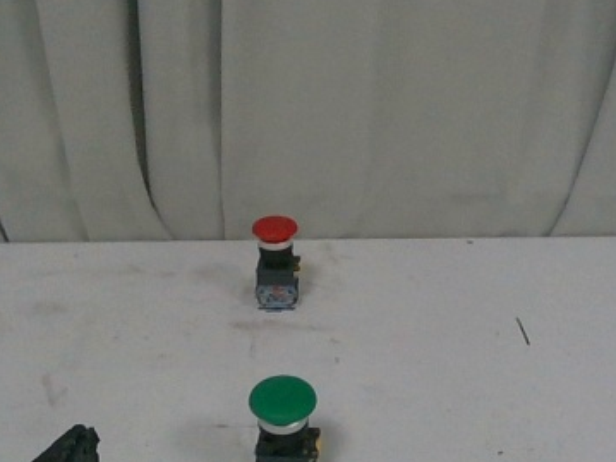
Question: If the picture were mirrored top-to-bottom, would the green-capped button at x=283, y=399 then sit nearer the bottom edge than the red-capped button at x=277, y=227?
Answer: No

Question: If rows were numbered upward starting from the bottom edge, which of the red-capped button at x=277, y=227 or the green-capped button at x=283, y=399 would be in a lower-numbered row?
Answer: The green-capped button

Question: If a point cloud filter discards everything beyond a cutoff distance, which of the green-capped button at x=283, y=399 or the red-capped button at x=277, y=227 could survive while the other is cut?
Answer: The green-capped button

